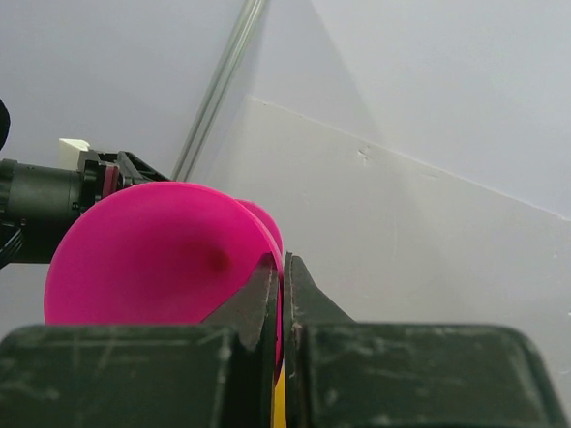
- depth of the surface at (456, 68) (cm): 64.2
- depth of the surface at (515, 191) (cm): 58.2
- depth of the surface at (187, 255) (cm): 14.9
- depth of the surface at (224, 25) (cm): 80.9
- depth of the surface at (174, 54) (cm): 74.0
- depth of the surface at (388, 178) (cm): 67.1
